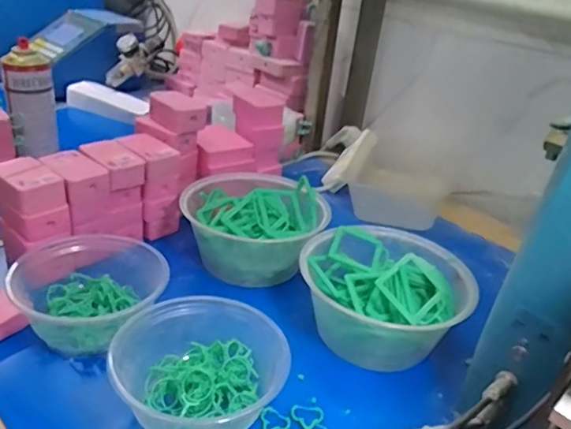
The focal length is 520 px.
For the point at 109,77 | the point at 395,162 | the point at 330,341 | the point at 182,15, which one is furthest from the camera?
the point at 182,15

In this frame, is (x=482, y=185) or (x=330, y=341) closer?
(x=330, y=341)

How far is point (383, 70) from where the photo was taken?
34.98 inches

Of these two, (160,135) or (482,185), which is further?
(482,185)

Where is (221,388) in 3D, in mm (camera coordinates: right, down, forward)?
(-52, 139, 420)

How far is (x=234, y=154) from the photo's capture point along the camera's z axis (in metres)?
0.680

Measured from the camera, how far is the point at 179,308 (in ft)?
1.495

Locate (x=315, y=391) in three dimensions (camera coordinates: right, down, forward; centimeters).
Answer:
(2.6, 15.5, 46.0)

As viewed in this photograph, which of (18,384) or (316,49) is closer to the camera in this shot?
(18,384)

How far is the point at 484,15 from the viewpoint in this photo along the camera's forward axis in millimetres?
747

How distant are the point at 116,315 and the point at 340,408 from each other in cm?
20.4

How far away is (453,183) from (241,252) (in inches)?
16.58

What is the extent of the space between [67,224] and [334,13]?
55.1cm

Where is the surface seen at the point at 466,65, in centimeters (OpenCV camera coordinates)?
(27.2, -22.4, 78.8)

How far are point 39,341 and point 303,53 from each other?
0.664 meters

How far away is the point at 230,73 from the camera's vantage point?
1040mm

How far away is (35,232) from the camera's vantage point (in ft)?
1.688

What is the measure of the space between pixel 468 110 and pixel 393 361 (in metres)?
0.464

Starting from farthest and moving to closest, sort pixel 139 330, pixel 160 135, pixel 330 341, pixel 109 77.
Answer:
pixel 109 77
pixel 160 135
pixel 330 341
pixel 139 330

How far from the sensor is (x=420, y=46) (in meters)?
0.834

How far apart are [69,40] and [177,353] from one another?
0.851m

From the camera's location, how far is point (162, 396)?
1.376 ft

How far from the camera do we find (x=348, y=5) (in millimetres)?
863
